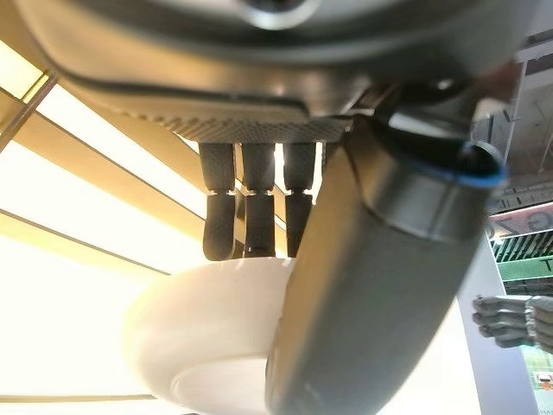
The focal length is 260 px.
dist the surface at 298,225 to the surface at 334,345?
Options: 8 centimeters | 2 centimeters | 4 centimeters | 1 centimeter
8 centimeters
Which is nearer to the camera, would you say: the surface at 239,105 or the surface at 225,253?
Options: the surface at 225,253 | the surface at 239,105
the surface at 239,105
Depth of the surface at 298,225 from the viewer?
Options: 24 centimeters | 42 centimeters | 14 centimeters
14 centimeters
